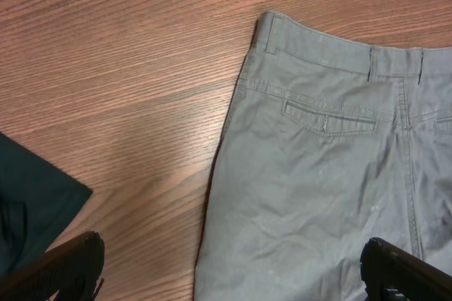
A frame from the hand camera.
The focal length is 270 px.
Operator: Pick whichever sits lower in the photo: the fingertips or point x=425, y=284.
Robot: Point x=425, y=284
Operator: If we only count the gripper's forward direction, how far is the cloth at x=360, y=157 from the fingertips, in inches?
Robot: 10.2 in
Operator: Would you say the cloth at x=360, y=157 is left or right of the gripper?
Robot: Right
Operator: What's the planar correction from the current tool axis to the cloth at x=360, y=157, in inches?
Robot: Right: 6.8 in, down: 4.0 in
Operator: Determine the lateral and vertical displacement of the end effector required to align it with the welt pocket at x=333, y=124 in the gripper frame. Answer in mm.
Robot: Right: 133 mm, down: 57 mm
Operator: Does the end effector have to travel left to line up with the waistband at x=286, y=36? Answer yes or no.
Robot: No
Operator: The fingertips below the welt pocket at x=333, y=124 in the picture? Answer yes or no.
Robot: Yes
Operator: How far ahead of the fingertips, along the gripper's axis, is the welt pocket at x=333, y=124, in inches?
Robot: 10.8 in
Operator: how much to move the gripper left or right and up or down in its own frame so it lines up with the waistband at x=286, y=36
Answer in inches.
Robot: Right: 2.7 in, up: 1.9 in
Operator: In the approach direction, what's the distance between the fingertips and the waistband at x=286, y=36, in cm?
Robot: 31.7 cm
